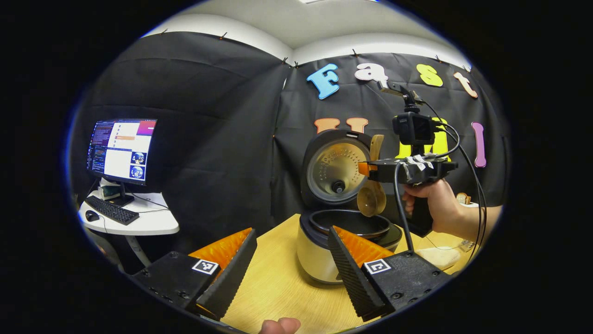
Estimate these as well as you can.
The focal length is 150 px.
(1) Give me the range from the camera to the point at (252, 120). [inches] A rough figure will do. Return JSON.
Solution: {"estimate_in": 34}
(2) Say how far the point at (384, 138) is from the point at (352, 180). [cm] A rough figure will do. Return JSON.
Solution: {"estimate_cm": 45}
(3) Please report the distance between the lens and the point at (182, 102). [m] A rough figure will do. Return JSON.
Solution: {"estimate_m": 0.54}
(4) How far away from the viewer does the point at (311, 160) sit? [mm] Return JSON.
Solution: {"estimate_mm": 356}
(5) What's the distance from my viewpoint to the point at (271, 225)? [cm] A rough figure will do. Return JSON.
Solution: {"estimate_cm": 94}
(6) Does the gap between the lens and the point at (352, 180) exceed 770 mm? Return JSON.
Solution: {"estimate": false}
